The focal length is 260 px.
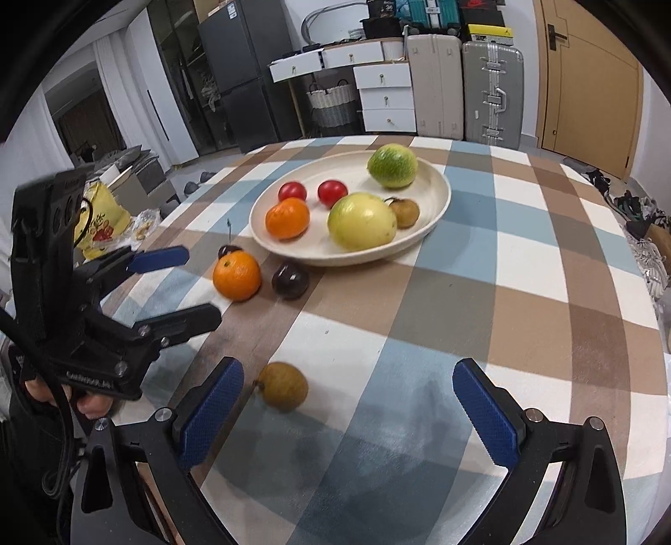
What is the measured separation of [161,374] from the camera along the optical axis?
212 mm

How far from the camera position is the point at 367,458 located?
14.5 centimetres

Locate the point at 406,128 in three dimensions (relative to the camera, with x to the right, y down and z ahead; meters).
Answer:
(0.476, -1.310, 1.754)

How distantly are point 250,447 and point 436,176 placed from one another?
35.7cm

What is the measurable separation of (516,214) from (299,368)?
12.31 inches

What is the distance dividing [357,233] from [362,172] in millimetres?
204

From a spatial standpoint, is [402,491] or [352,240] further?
[352,240]

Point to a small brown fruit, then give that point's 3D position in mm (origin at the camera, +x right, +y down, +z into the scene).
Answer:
(405, 213), at (60, -81, 258)

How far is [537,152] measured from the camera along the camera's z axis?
165.0 cm

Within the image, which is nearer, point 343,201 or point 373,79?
point 343,201

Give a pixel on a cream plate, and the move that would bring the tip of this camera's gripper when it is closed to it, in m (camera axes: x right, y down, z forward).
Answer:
(440, 189), offset (0.114, -0.161, 0.156)

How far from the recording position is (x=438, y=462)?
13.3cm

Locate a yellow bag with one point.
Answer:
(101, 218)

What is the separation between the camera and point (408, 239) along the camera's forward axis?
221 millimetres

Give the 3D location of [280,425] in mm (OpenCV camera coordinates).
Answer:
(-50, 101, 169)

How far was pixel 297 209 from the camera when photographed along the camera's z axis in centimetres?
27.4

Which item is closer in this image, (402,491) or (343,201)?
(402,491)

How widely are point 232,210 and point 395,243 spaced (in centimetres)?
32.1

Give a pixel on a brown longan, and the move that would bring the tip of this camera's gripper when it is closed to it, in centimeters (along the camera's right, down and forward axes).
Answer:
(283, 390), offset (-4.3, 3.0, 2.8)

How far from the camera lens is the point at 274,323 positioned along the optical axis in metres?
0.232

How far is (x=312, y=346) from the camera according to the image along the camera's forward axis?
20.9cm
